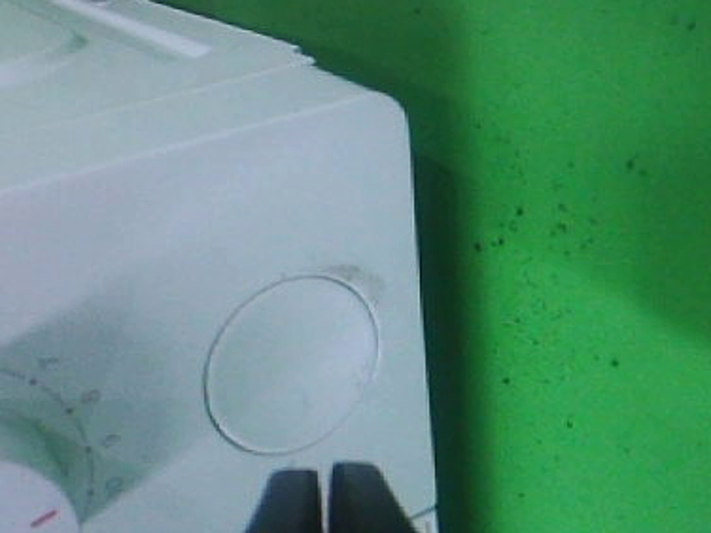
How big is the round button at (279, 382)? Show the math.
Real span ≈ 3.5 cm
Endpoints: (241, 446), (342, 279)
Apparent span = √((342 − 241)² + (446 − 279)²) = 195 px
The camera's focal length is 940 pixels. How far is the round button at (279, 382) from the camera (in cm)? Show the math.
Distance = focal length × real span ÷ apparent span = 940 × 3.5 ÷ 195 = 16.9 cm
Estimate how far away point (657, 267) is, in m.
0.141
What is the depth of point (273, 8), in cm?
23.7
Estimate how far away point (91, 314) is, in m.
0.146
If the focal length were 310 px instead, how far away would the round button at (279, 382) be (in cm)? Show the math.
Distance = focal length × real span ÷ apparent span = 310 × 3.5 ÷ 195 = 5.6 cm
